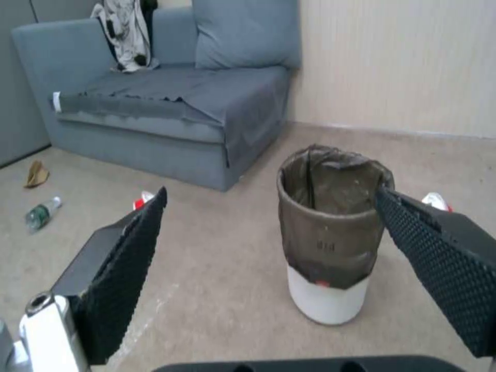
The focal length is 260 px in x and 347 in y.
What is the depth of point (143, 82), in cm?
136.9
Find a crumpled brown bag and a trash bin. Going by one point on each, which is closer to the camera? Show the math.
Crumpled brown bag: pixel (36, 175), depth ≈ 130.1 cm
Trash bin: pixel (329, 238), depth ≈ 51.8 cm
Compare the depths: 51.8 < 130.1
Answer: trash bin
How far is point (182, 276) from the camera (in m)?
0.779
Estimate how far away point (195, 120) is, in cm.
100.3
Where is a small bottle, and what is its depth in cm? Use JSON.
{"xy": [41, 213], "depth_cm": 98.4}
